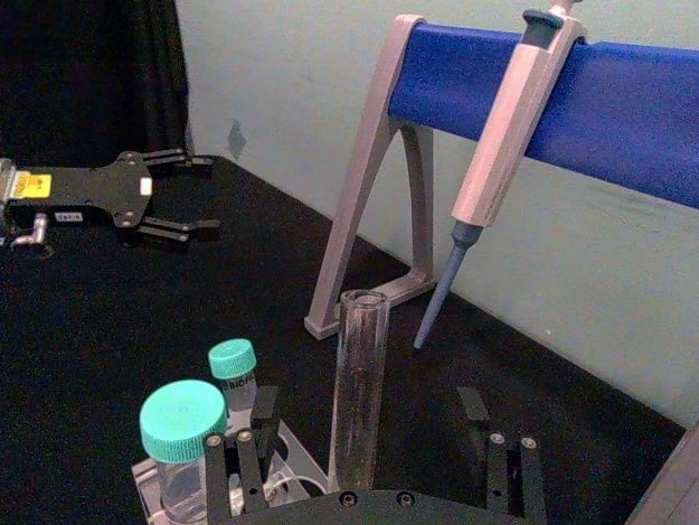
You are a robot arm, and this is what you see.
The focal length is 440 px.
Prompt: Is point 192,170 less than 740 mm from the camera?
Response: yes

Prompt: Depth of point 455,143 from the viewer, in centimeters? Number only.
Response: 45.3

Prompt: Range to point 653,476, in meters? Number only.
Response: 0.310

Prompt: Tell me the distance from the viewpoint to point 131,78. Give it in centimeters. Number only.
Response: 86.9

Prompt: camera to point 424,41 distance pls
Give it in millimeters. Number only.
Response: 315

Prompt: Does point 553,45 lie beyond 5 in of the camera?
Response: yes

